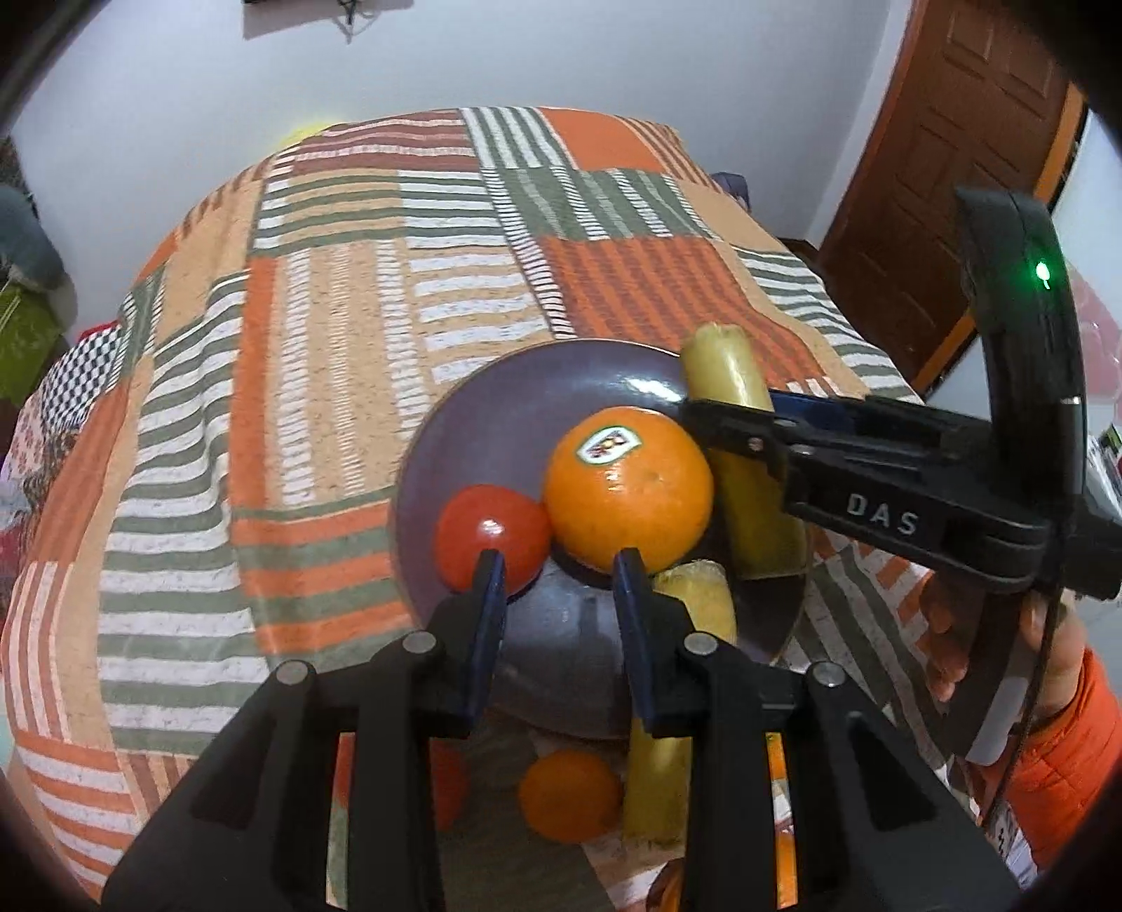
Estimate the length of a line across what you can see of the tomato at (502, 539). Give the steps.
Actual size ~ 4.2 cm
Edge pixels: (434, 535), (549, 543)
Size in pixels = sqrt((549 - 434)**2 + (543 - 535)**2) = 115 px
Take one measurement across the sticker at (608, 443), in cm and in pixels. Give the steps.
Actual size ~ 2.1 cm
Edge pixels: (583, 461), (631, 429)
Size in pixels = sqrt((631 - 583)**2 + (461 - 429)**2) = 58 px
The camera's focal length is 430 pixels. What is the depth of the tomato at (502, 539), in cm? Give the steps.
Depth = focal length * actual size / size in pixels = 430 * 4.2 / 115 = 15.7 cm
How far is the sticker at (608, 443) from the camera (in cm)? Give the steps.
Depth = focal length * actual size / size in pixels = 430 * 2.1 / 58 = 15.6 cm
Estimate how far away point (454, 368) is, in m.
0.234
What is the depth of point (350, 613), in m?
0.156
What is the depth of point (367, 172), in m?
0.284
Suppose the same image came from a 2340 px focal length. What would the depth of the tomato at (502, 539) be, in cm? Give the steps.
Depth = focal length * actual size / size in pixels = 2340 * 4.2 / 115 = 85.5 cm
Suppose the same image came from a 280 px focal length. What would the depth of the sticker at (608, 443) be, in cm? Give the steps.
Depth = focal length * actual size / size in pixels = 280 * 2.1 / 58 = 10.1 cm
